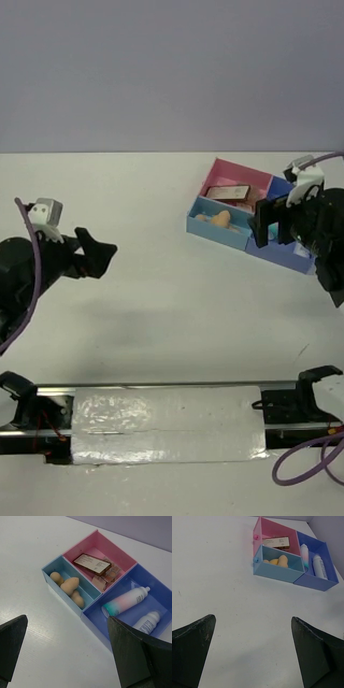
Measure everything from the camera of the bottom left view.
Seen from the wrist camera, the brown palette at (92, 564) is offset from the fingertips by 6.5 cm right.
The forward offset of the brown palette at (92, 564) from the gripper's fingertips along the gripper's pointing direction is 27.8 cm.
